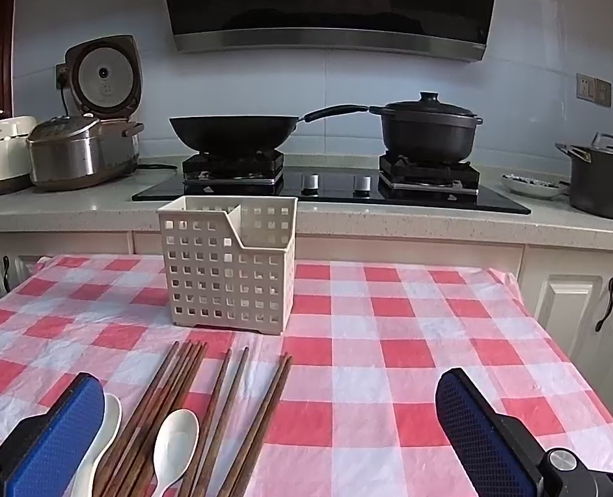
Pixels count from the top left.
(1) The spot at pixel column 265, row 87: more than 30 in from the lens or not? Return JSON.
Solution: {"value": true}
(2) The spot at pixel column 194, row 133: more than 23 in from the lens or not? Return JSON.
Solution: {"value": true}
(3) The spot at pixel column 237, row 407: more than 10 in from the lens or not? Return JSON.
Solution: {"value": true}
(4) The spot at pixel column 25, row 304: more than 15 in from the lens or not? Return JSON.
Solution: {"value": true}
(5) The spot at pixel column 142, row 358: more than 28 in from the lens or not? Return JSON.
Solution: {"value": false}
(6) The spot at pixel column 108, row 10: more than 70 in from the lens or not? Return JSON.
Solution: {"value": false}
